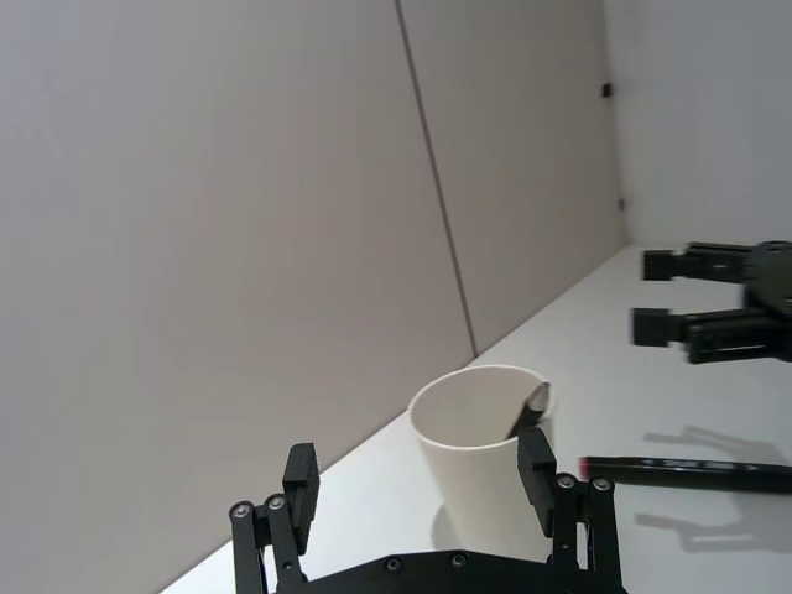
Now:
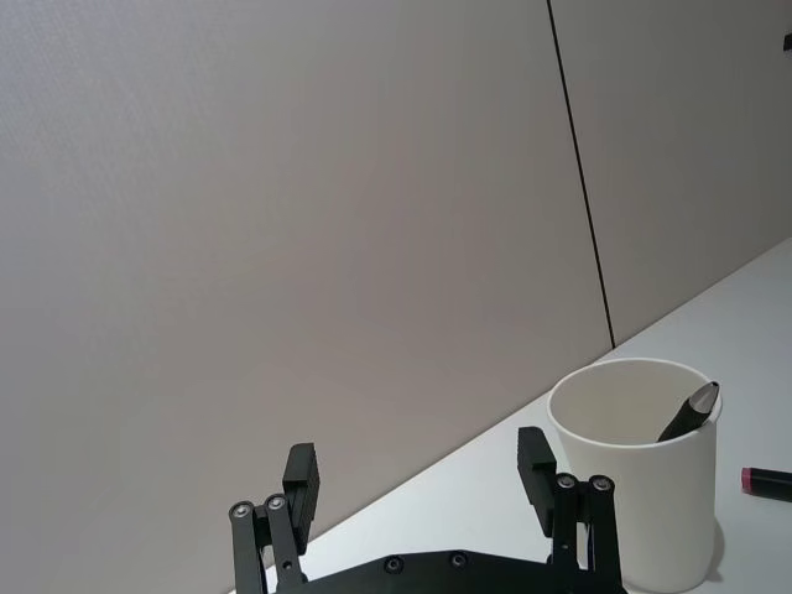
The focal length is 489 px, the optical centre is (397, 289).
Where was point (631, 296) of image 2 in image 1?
[488, 310]
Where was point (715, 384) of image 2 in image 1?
[547, 384]
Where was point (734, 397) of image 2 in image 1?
[571, 396]
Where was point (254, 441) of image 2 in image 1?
[103, 479]
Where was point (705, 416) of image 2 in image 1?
[540, 413]
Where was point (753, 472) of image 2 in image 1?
[588, 460]
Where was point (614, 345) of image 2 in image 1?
[476, 355]
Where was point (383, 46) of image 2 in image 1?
[244, 66]
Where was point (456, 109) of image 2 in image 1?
[320, 132]
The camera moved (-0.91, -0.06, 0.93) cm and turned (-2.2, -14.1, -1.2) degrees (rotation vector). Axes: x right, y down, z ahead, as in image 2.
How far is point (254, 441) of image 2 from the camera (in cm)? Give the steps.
In image 1: (103, 479)
Lens distortion: small
With the camera's turn undone = (103, 479) rotated by (2.2, 14.1, 1.2) degrees = (248, 435)
Disparity in x = 248 - 254 = -6 px, too small to triangulate
Depth by eye ~ 36.2 cm
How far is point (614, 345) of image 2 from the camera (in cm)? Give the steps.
In image 1: (476, 355)
Lens distortion: small
With the camera's turn undone = (476, 355) rotated by (2.2, 14.1, 1.2) degrees = (605, 343)
Disparity in x = 605 - 614 = -9 px, too small to triangulate
Depth by eye ~ 54.2 cm
